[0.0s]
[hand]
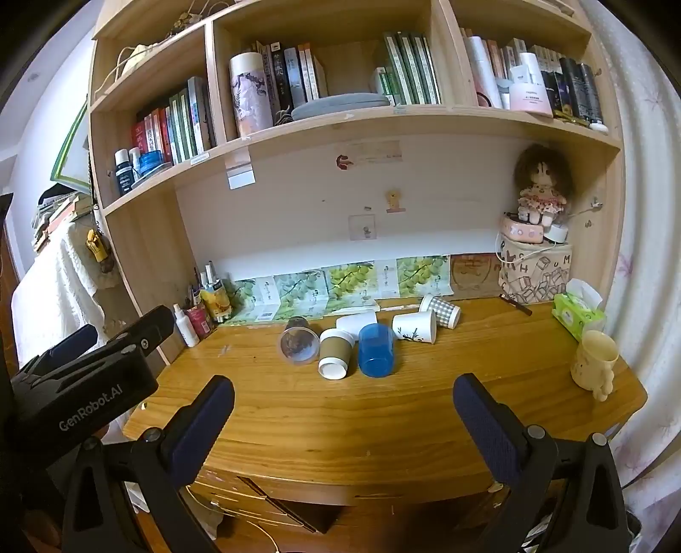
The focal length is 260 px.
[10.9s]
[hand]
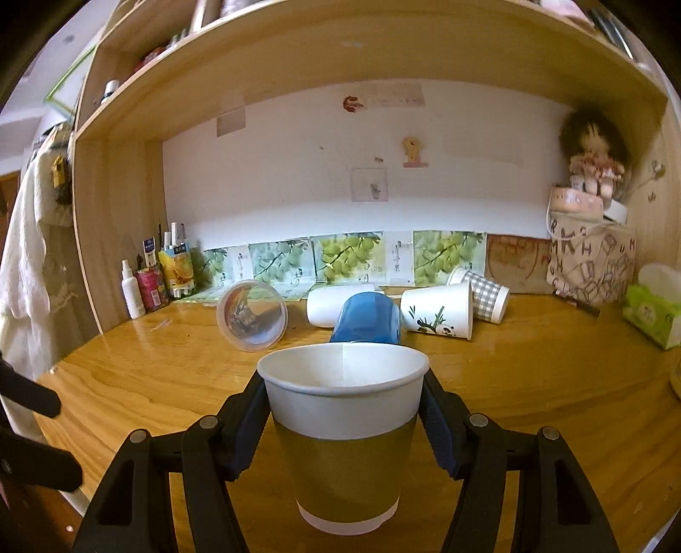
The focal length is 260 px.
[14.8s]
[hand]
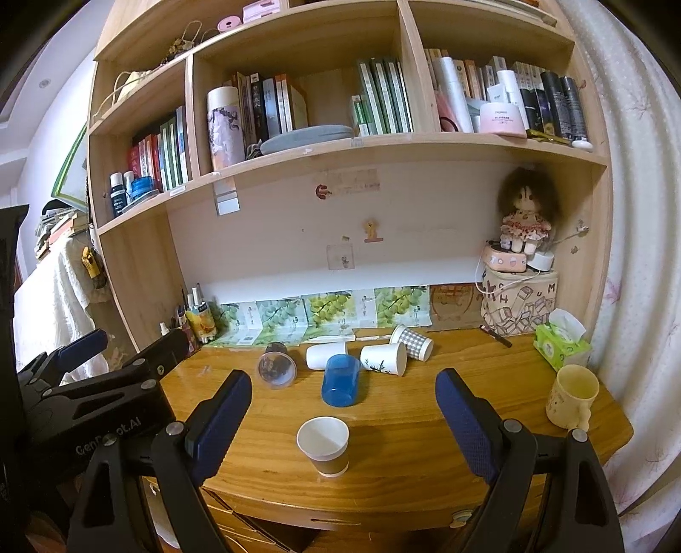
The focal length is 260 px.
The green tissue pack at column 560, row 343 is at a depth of forty-one centimetres.
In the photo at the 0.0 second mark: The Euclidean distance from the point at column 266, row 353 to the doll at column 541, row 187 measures eighty centimetres.
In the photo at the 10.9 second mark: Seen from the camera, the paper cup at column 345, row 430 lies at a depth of seven centimetres.
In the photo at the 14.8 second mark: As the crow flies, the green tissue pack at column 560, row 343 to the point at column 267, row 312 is seventy-nine centimetres.
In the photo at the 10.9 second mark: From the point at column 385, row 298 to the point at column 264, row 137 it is forty-five centimetres.
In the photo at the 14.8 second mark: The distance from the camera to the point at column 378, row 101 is forty centimetres.
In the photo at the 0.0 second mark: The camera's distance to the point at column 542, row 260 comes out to fifty-one centimetres.
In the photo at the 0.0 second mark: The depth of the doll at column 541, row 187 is forty-eight centimetres.
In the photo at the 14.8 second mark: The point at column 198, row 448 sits six centimetres from the camera.
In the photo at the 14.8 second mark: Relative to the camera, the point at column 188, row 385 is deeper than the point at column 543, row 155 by twenty-five centimetres.
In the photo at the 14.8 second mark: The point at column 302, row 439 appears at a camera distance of thirty-two centimetres.
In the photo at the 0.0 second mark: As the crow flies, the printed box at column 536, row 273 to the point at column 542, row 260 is three centimetres.
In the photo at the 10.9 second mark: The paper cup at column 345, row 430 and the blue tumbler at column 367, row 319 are eighteen centimetres apart.
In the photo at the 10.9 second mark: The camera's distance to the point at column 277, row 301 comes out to thirty-two centimetres.
